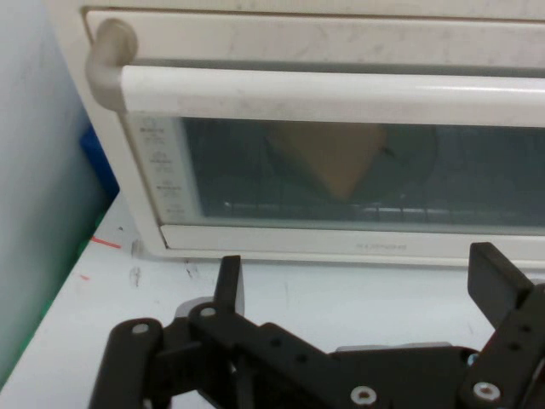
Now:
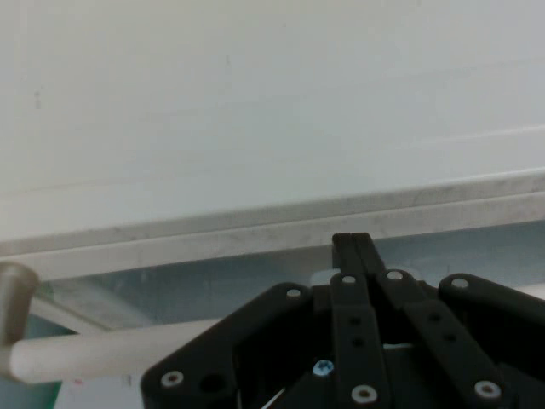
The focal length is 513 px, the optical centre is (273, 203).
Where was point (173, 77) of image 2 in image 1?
out of view
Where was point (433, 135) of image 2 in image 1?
out of view
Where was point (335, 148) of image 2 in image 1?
out of view
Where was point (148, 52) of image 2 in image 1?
out of view
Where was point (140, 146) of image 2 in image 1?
out of view
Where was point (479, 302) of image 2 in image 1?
out of view
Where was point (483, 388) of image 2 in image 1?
on the gripper
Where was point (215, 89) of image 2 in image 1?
out of view
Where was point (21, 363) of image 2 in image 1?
[128, 80]
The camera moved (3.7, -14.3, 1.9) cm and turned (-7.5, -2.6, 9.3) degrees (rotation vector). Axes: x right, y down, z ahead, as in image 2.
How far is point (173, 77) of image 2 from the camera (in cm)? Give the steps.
Same point in image 1: out of view, so can't triangulate
Depth by eye ~ 24.6 cm
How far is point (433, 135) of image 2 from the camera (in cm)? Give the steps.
Same point in image 1: out of view, so can't triangulate
Depth by eye ~ 21.8 cm
